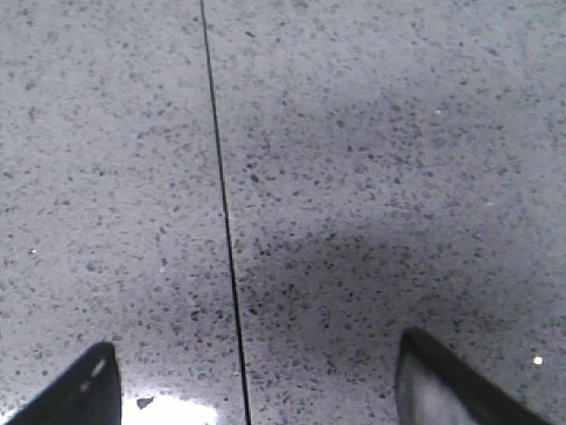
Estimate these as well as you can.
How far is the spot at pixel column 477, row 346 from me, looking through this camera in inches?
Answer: 9.4
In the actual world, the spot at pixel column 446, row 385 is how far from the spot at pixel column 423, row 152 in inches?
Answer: 6.6
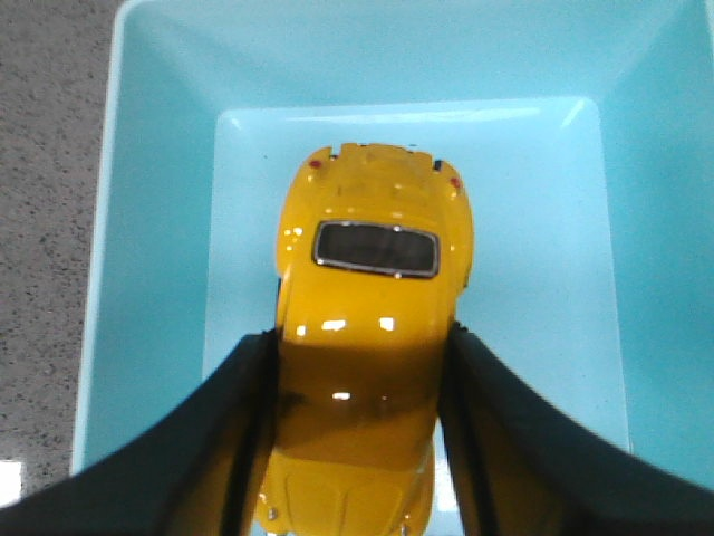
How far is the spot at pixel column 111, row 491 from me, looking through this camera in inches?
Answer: 2.5
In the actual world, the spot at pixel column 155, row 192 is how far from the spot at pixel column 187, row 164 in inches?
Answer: 1.6
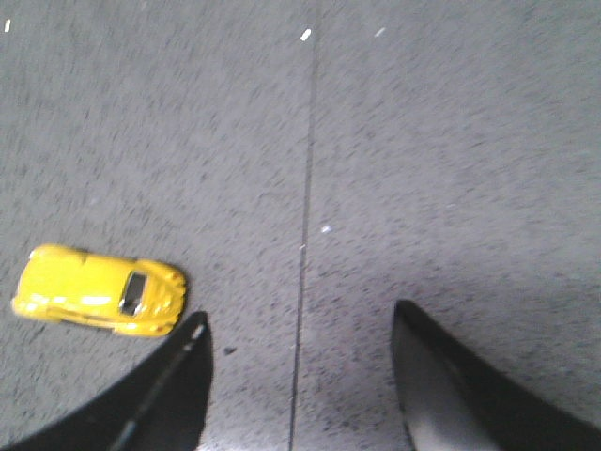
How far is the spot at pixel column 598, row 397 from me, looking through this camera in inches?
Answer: 10.0
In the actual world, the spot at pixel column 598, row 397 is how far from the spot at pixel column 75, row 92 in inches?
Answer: 16.3
